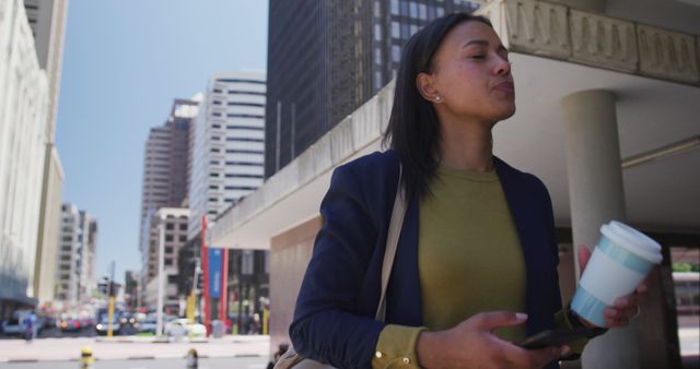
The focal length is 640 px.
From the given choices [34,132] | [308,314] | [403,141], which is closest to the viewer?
[308,314]

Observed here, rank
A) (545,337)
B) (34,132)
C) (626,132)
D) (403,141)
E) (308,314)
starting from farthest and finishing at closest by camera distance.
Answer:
(34,132) > (626,132) > (403,141) > (308,314) > (545,337)

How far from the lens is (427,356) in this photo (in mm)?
1255

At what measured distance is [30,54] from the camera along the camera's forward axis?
50531 millimetres

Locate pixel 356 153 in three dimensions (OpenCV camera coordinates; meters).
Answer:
(0.10, -0.51, 10.36)

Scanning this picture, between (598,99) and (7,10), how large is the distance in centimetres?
3834

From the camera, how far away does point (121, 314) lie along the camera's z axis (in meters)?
69.3

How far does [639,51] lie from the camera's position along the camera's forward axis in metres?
7.24

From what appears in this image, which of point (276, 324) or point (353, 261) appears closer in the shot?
point (353, 261)

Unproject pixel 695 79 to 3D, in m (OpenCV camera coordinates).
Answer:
(4.04, -1.24, 7.47)

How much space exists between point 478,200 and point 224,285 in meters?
36.6

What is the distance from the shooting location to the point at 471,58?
5.47 feet

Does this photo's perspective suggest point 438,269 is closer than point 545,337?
No

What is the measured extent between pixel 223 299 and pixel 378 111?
32.4m

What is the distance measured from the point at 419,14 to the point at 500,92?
80876 mm

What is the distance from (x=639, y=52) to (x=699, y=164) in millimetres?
5737

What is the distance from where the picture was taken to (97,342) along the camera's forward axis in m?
33.7

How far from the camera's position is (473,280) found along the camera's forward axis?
56.7 inches

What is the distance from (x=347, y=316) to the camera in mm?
1347

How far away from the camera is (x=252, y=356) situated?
79.0 ft

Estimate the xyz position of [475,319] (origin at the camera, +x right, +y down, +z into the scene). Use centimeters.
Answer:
(23, 25, 119)

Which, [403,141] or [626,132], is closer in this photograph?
[403,141]

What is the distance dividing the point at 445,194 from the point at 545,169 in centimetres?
1133
